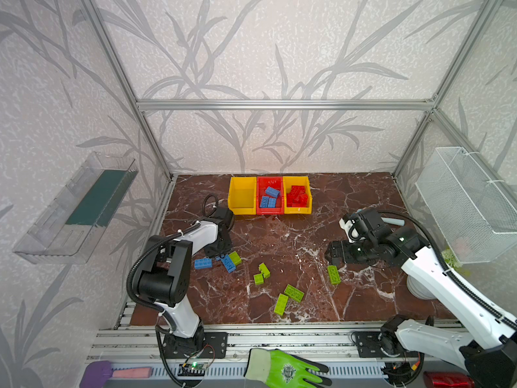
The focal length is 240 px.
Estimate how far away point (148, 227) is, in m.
1.079
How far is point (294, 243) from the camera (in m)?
0.985
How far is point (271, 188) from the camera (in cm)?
114.0
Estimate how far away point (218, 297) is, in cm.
84.8
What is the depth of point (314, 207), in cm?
110.5
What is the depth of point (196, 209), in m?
1.095
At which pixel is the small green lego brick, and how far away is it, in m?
(258, 279), 0.874 m
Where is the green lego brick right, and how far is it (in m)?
(335, 277), 0.873 m
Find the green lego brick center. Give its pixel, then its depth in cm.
(263, 269), 88.7 cm
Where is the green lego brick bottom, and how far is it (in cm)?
(281, 303), 81.7 cm
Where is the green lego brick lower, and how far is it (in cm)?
(290, 290), 84.1 cm
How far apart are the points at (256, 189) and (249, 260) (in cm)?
31.3
